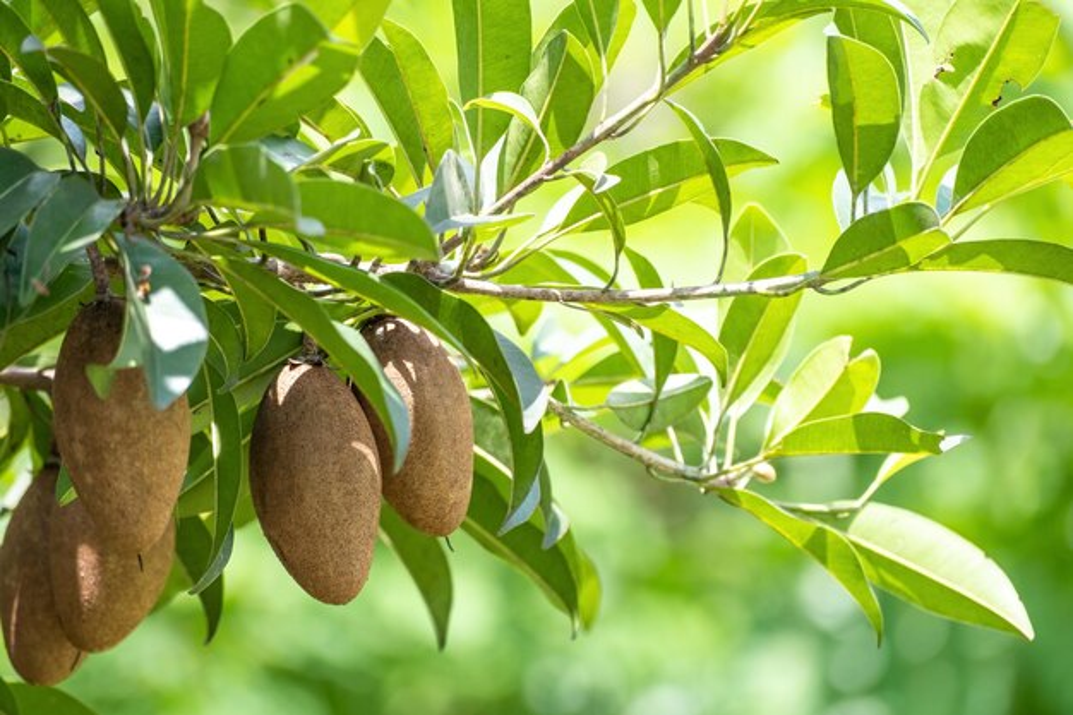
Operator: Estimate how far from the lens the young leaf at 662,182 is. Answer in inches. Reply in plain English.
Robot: In this image, the depth of the young leaf at 662,182 is roughly 36.4in.
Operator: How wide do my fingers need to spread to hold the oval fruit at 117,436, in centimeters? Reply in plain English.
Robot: In reality, the oval fruit at 117,436 is 4.1cm wide.
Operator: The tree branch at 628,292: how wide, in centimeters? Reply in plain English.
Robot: Width-wise, the tree branch at 628,292 comes in at 0.5cm.
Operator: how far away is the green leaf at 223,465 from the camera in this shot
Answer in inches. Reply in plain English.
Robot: Seen from the camera, the green leaf at 223,465 lies at a depth of 33.4in.
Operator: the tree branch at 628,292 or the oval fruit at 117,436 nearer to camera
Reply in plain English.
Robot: Of the tree branch at 628,292 and the oval fruit at 117,436, the lower depth value goes to the oval fruit.
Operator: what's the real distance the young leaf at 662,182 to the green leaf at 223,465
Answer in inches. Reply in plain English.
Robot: The vector from the young leaf at 662,182 to the green leaf at 223,465 has a length of 7.9in.
